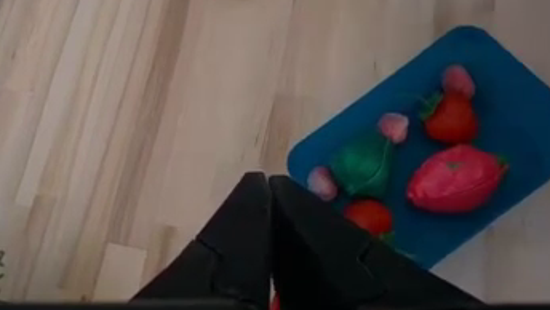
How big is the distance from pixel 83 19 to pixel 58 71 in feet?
0.227

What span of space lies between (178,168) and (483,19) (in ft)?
1.024

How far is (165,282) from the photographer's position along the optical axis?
6.3 centimetres

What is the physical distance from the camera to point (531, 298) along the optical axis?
0.412 metres

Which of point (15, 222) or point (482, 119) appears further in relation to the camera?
point (15, 222)

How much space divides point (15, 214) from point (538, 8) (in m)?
0.535

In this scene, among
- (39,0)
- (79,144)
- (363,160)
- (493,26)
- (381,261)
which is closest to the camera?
(381,261)

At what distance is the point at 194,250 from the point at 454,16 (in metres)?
0.471

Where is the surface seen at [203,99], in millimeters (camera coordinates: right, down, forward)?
(-72, -55, 510)

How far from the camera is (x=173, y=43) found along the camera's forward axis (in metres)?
0.538

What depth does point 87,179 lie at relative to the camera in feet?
1.666

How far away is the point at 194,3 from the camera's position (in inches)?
21.64

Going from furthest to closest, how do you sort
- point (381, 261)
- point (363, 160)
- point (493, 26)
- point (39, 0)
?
point (39, 0)
point (493, 26)
point (363, 160)
point (381, 261)

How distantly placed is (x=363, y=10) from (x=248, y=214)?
45.7 cm

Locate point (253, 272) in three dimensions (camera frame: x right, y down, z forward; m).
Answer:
(-0.003, 0.015, 0.067)

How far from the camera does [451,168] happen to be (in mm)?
403

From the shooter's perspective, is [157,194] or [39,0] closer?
[157,194]

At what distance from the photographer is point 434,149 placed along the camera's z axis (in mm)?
447

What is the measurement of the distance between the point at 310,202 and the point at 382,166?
335 mm

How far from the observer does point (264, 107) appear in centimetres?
49.5

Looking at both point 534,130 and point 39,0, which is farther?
point 39,0

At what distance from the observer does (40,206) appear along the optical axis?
1.668 ft

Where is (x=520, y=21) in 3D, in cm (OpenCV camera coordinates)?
(21.5, -11.9, 47.3)
